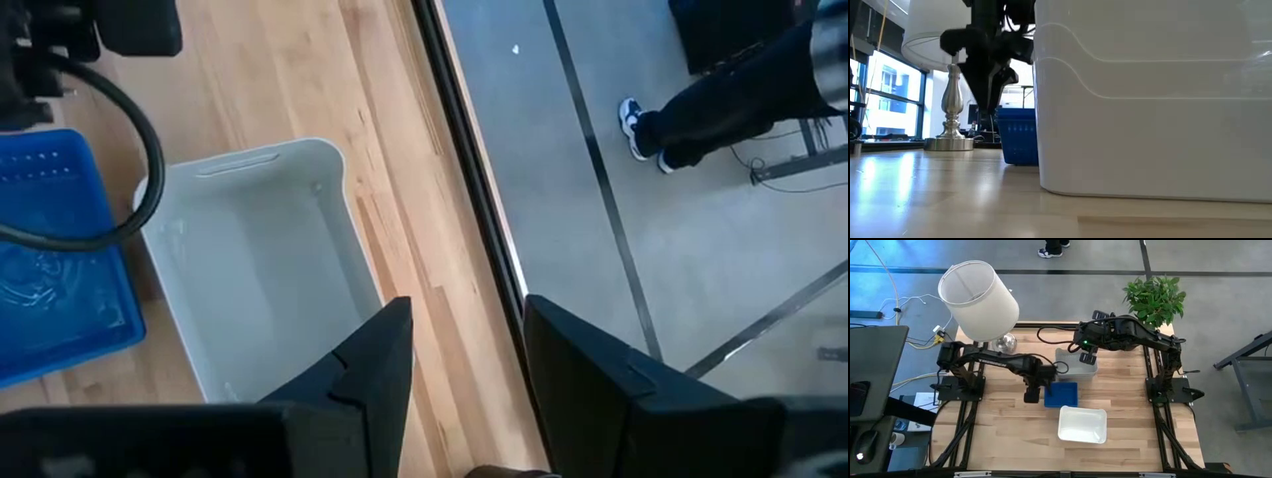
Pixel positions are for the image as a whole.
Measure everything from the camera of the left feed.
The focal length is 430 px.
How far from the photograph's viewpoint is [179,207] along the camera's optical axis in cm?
36.9

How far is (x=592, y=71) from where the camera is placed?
225.1cm

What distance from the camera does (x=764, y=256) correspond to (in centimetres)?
272.7

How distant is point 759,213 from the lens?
2800 mm

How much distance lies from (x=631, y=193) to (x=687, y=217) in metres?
0.48

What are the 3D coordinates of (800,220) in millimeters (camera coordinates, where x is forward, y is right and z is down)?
(3027, 2645, -150)

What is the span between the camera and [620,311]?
6.664 ft

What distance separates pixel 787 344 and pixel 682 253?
1.10 meters

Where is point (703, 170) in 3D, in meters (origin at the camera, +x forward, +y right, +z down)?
(2.593, 1.663, -0.434)

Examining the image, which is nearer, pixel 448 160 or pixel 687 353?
pixel 448 160

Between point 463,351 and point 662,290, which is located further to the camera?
point 662,290

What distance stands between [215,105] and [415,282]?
0.885ft

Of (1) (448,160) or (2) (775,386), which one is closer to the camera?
(1) (448,160)

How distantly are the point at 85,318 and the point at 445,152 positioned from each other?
1.280 ft

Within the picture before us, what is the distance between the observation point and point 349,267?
1.309 ft

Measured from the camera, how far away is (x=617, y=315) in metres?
2.01

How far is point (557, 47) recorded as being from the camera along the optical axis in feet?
7.07

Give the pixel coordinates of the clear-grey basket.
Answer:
[252,265]
